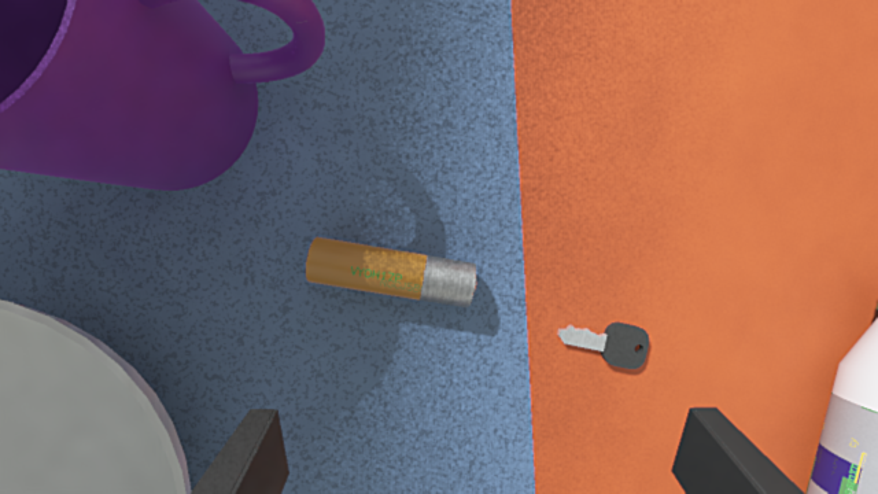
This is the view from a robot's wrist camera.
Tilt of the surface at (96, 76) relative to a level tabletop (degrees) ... 90
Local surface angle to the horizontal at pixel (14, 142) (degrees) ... 90
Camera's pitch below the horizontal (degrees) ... 87
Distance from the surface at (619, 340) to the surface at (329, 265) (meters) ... 0.125
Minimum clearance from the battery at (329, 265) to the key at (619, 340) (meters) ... 0.042
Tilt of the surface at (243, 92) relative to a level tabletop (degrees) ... 88
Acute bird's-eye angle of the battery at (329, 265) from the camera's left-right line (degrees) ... 10
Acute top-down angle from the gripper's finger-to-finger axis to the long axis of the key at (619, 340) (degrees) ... 12
